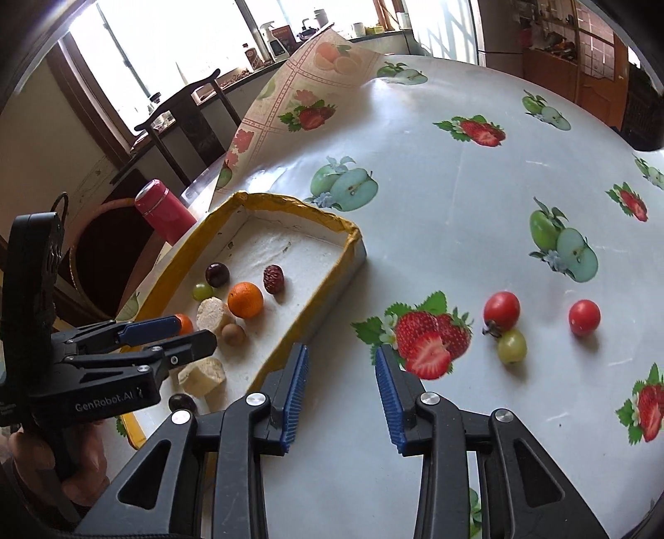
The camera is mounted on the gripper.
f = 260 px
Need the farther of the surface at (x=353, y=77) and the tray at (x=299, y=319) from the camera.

The surface at (x=353, y=77).

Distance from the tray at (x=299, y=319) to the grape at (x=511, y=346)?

15.5 cm.

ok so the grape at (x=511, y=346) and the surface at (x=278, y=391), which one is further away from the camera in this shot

The grape at (x=511, y=346).

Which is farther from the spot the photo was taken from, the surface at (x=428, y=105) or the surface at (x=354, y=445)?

The surface at (x=428, y=105).

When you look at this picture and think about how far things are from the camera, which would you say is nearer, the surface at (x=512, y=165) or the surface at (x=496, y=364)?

The surface at (x=496, y=364).

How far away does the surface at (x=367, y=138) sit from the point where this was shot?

29.0 cm.

